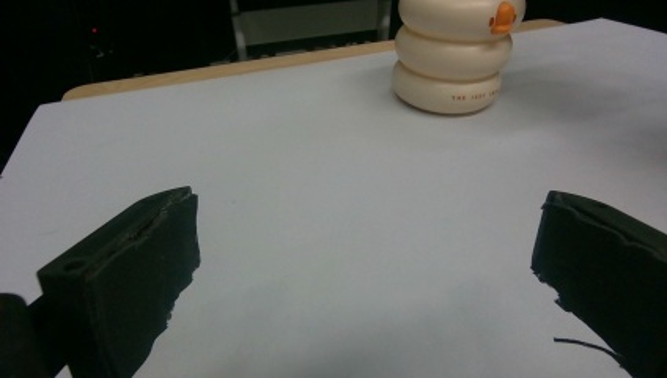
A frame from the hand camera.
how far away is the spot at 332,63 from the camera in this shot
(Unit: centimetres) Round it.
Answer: about 42 cm
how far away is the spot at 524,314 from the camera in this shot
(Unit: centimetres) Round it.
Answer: about 17 cm
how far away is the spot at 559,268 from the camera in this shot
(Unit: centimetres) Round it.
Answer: about 8 cm
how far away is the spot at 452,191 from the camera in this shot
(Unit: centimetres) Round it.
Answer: about 24 cm
